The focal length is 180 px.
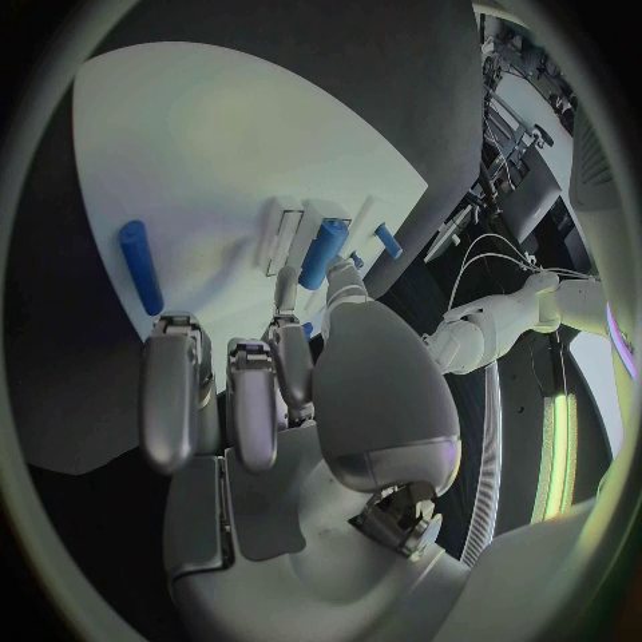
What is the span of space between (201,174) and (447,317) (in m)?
0.40

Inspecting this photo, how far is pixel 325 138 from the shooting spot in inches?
3.73

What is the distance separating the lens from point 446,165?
0.22 m

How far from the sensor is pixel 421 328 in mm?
1492

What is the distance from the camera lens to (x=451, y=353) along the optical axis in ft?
0.85

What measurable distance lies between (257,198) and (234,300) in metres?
0.09

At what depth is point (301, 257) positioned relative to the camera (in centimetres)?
15.4

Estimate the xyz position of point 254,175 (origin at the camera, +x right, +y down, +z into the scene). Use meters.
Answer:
(-0.036, -0.068, 0.089)

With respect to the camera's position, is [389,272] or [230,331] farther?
[389,272]

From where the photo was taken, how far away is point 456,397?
1.36 metres

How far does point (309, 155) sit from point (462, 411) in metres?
2.05

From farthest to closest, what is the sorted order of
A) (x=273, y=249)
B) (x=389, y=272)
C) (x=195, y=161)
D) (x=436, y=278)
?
(x=436, y=278)
(x=389, y=272)
(x=273, y=249)
(x=195, y=161)

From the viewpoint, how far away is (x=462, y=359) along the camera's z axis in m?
0.26

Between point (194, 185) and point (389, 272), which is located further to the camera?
point (389, 272)

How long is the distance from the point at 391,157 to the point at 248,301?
187 millimetres

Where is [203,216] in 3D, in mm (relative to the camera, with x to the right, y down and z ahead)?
(-65, -49, 86)

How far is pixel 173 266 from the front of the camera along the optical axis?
0.09m

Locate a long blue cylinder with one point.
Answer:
[138,265]
